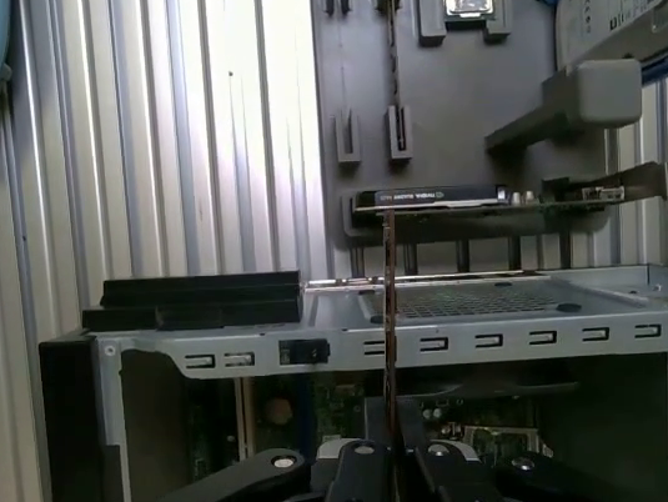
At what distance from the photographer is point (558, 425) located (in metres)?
0.323

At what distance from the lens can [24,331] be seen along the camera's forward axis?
35.7 cm

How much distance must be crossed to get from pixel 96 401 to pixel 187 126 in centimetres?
21.7

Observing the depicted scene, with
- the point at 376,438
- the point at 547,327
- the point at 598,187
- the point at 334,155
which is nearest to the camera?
the point at 376,438

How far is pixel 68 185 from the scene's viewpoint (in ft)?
1.160

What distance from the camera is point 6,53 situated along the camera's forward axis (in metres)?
0.324

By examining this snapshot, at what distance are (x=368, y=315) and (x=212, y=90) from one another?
0.217 m

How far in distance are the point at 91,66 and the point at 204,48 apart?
7.9 cm

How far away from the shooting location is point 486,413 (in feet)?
1.158

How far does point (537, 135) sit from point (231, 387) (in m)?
0.261

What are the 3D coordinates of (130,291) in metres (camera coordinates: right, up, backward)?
(-0.090, -0.018, -0.222)

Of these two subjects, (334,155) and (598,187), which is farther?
(334,155)

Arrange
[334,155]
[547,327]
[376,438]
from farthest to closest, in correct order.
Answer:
[334,155]
[547,327]
[376,438]

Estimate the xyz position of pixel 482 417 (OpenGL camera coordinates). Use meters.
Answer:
(0.109, -0.122, -0.353)

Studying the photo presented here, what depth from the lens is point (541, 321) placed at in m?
0.192

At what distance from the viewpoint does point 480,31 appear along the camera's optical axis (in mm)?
348

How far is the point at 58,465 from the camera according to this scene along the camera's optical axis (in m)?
0.194

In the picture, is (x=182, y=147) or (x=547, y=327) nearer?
(x=547, y=327)

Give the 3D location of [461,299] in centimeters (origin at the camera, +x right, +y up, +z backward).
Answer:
(6.6, -2.5, -25.1)

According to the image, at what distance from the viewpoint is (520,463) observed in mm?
104

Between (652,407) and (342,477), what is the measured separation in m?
0.194

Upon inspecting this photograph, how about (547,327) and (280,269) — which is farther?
(280,269)

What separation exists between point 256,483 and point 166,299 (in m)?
0.135
